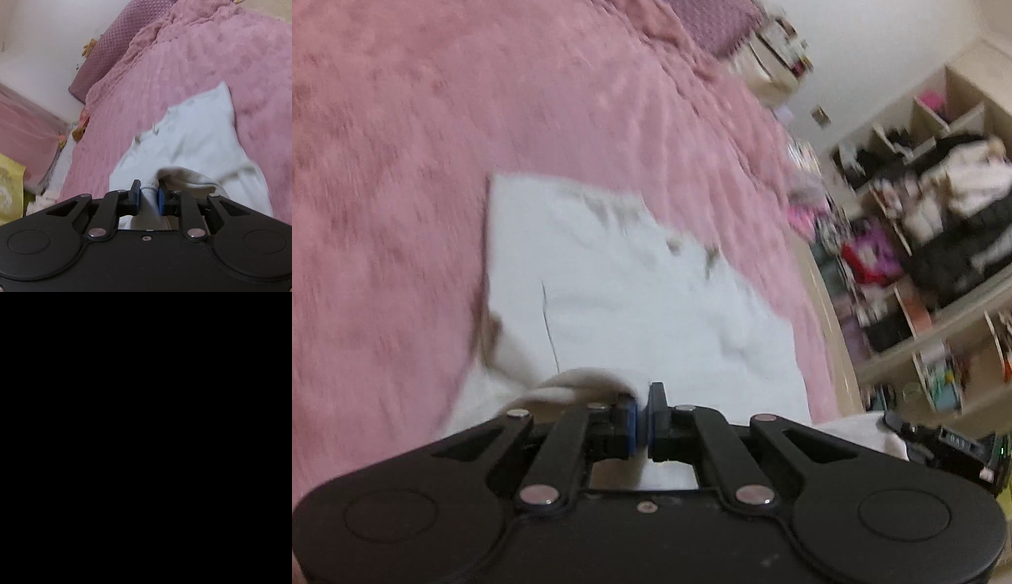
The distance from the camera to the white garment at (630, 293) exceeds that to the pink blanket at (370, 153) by 13.9 centimeters.
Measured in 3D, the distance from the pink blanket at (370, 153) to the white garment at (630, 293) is 27.5 centimeters.
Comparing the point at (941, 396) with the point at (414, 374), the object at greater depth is the point at (941, 396).
